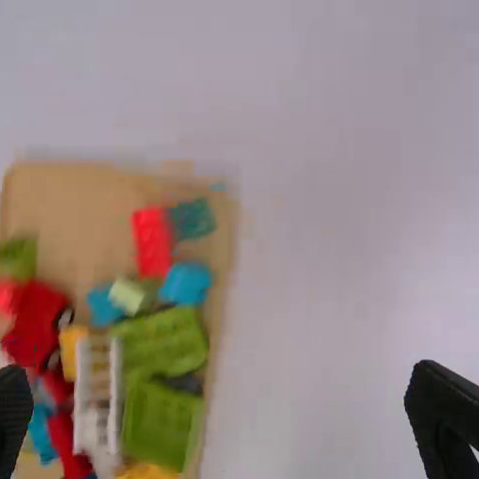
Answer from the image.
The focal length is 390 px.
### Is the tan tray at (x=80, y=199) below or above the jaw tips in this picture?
above

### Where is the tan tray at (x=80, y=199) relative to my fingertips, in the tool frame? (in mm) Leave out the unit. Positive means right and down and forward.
[-141, 61, 305]

